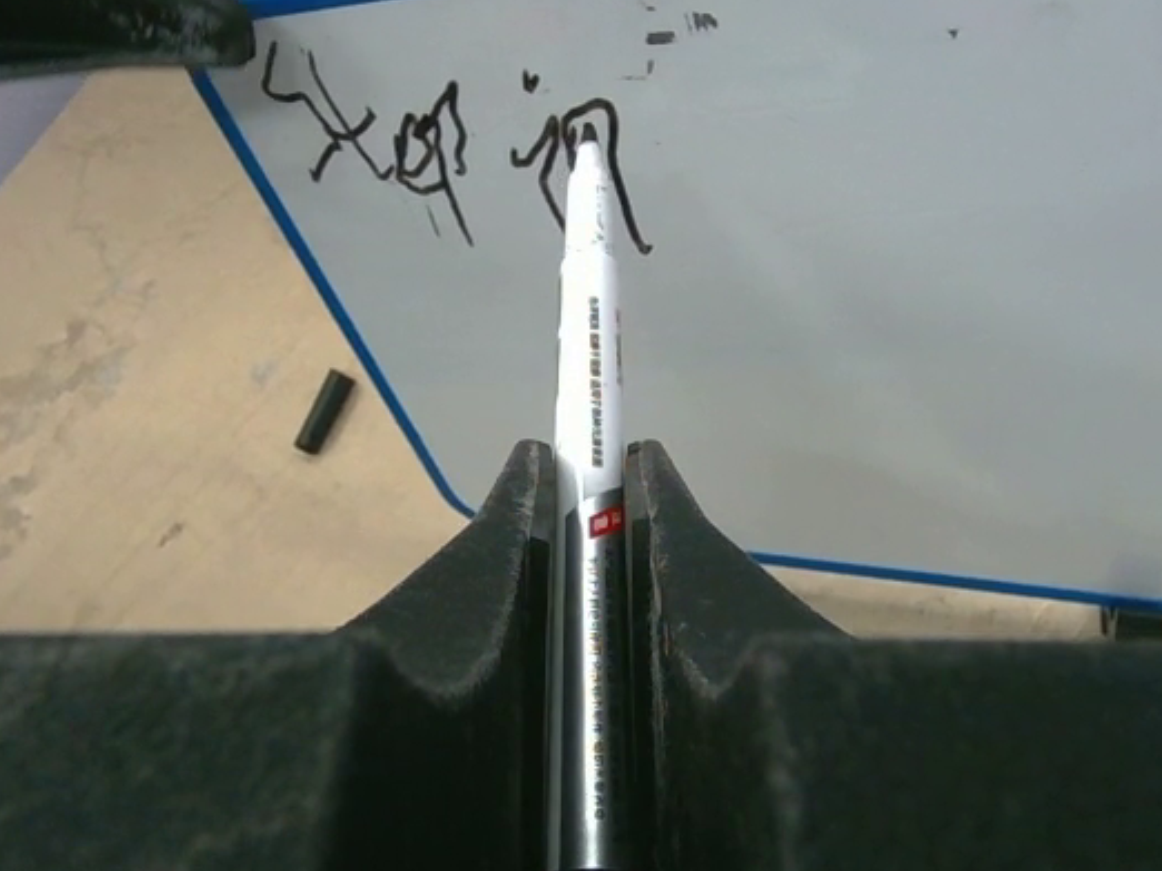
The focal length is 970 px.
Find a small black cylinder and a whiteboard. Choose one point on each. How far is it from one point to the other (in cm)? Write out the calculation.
Small black cylinder: at (339, 382), depth: about 44.7 cm
Whiteboard: at (1074, 259), depth: about 20.3 cm
Difference across the image: about 22.4 cm
Depth difference = 44.7 - 20.3 = 24.4 cm
Distance = sqrt(difference across the image^2 + depth difference^2) = sqrt(22.4^2 + 24.4^2) = 33.1 cm
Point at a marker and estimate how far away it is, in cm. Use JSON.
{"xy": [588, 620], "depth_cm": 10.5}
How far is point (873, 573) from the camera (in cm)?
30.4
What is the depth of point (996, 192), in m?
0.20
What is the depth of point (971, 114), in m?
0.19
